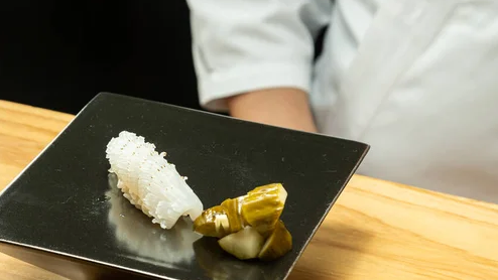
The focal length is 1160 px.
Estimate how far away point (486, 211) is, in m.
0.70
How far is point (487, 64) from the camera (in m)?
0.87
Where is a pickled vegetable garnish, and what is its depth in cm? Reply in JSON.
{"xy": [250, 224], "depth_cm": 57.9}
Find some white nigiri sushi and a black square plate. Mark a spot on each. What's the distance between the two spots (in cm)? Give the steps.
White nigiri sushi: pixel (150, 180), depth ≈ 60.8 cm
Black square plate: pixel (137, 247), depth ≈ 58.6 cm
Difference in the image plane ≈ 3.3 cm
Depth difference = 60.8 - 58.6 = 2.2 cm
Total distance = √(difference in the image plane² + depth difference²) = √(3.3² + 2.2²) = 4.0 cm
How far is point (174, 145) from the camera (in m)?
0.69
